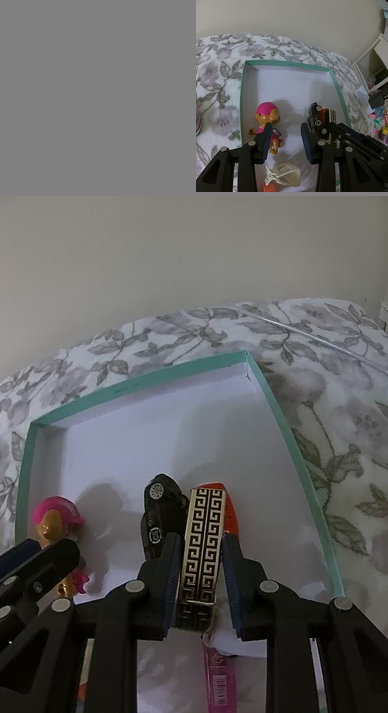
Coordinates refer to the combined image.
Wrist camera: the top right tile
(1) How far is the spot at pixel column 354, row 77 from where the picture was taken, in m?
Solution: 0.368
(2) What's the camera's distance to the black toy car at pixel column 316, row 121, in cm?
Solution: 16.1
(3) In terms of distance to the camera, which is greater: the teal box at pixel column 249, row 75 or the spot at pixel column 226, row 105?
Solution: teal box at pixel column 249, row 75
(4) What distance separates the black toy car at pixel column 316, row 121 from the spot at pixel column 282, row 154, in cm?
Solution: 8.5
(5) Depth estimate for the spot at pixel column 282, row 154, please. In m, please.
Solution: 0.146
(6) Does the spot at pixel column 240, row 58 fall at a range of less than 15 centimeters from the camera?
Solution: no
